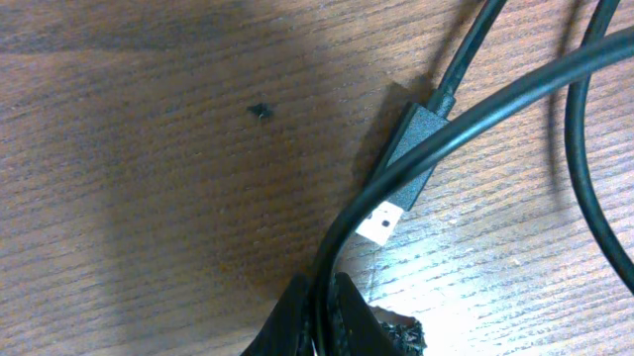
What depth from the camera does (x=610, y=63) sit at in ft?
0.205

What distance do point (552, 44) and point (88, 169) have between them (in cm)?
13.7

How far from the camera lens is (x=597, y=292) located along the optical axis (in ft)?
0.346

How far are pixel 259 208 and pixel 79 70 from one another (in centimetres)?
6.0

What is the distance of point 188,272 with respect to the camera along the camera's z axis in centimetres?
9.3

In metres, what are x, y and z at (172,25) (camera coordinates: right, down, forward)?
(-0.039, -0.041, 0.085)

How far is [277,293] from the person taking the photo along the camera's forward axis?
96mm

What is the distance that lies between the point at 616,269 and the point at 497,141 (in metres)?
0.048

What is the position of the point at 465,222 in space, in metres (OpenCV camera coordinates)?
(0.045, 0.014, 0.098)

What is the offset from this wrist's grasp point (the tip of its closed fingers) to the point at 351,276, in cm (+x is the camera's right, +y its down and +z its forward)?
(1.0, -0.4, 0.2)

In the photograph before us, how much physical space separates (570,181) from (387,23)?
0.246ft

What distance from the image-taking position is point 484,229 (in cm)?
9.9

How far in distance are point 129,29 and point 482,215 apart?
11.3 centimetres

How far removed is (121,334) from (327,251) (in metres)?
0.066

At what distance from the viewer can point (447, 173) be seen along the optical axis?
0.096 metres

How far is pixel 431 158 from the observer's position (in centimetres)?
7.3

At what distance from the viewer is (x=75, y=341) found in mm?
92

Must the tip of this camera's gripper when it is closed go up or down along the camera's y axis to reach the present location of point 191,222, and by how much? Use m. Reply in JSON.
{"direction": "up", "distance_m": 0.021}

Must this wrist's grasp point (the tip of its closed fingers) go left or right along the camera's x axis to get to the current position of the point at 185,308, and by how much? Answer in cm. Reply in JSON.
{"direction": "left", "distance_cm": 3.8}

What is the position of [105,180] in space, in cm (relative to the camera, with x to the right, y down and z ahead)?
(-5.9, 0.0, 8.8)

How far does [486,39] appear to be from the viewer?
92 mm

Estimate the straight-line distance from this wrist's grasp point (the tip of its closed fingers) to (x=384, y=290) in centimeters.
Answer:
2.1

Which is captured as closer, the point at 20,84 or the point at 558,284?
the point at 20,84
